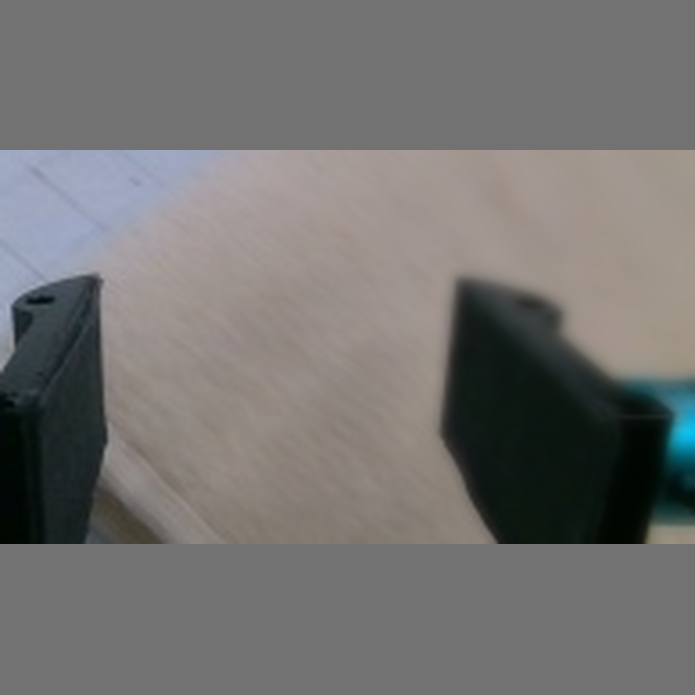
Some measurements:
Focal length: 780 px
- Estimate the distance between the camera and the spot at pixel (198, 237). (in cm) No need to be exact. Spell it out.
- eighteen centimetres
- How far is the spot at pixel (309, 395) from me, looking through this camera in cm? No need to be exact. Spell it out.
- sixteen centimetres
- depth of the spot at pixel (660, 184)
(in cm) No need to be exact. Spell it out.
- twenty-three centimetres
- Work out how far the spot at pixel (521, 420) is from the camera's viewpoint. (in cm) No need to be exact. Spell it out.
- nine centimetres
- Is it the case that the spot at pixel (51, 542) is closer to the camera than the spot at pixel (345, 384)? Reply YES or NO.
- YES
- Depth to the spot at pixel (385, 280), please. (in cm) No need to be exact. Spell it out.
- nineteen centimetres
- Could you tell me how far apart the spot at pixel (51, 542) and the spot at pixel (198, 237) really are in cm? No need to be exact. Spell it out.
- eleven centimetres
